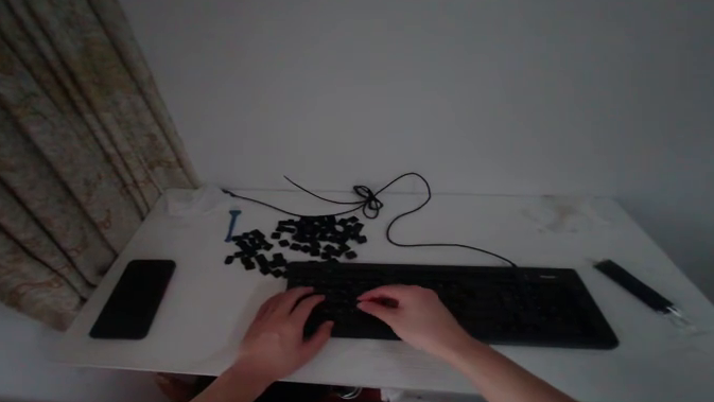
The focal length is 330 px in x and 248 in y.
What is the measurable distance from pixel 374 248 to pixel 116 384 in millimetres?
584

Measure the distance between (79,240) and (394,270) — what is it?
0.450 meters

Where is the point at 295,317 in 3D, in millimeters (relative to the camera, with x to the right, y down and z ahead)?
(-74, 191, 380)

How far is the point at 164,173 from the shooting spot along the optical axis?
602 millimetres

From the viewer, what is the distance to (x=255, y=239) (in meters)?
0.547

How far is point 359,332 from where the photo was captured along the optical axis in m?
0.411

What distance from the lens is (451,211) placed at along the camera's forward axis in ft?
2.081

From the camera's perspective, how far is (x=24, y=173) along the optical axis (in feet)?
0.939

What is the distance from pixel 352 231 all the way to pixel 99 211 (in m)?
0.395

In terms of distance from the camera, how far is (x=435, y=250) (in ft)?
1.802

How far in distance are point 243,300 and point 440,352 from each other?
0.272 metres

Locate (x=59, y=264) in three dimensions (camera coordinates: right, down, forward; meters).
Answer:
(-0.380, 0.106, 0.359)

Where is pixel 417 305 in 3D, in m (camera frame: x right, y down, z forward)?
(0.065, 0.154, 0.366)

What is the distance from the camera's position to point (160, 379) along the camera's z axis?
670mm

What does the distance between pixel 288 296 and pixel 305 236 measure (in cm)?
17.4

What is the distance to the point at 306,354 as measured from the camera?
0.364 m

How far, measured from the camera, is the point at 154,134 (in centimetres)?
51.9
